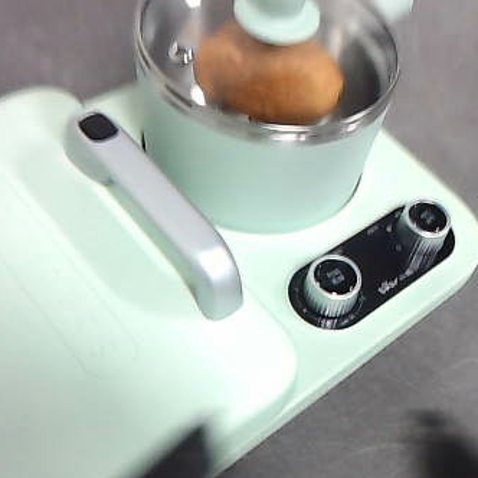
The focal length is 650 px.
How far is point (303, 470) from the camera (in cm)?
40.2
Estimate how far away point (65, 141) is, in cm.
38.3
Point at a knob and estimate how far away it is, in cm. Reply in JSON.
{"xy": [331, 277], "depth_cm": 39.9}
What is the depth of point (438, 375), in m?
0.454
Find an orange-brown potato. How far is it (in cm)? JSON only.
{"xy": [291, 85], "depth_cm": 38.9}
